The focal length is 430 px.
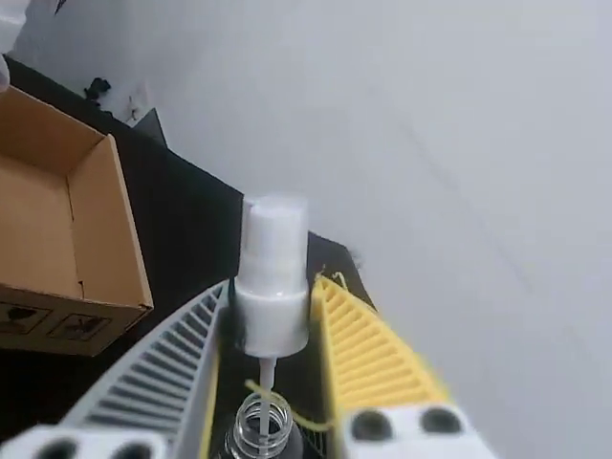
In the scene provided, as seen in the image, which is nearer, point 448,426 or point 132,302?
point 448,426

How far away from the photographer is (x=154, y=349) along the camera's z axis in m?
0.096

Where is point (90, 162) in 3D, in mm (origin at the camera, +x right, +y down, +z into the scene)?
(-156, -47, 331)

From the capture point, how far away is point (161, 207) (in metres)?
0.446

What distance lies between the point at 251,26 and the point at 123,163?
751 millimetres

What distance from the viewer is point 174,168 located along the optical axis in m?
0.524

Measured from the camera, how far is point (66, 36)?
1.582 metres

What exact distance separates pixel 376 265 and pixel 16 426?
63.1 centimetres

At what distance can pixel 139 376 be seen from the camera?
8.8cm

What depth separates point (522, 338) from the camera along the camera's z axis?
60.8 centimetres

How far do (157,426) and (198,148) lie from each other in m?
1.083

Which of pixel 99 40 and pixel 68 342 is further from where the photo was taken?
pixel 99 40

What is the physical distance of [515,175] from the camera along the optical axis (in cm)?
66.0

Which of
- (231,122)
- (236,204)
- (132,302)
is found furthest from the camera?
(231,122)

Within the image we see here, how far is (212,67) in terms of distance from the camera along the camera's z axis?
1.122m

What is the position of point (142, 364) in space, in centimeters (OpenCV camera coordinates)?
(-3.2, 2.9, 9.1)

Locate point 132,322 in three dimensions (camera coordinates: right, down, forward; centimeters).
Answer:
(-9.3, 5.6, 24.7)

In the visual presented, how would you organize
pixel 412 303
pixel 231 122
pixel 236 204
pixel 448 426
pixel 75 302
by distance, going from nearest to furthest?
pixel 448 426 → pixel 75 302 → pixel 236 204 → pixel 412 303 → pixel 231 122

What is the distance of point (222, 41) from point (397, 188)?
0.643 meters

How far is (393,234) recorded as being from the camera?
0.766 meters

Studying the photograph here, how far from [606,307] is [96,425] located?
0.656 metres

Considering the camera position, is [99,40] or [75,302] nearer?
[75,302]

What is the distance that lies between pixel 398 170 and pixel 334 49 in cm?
31.2
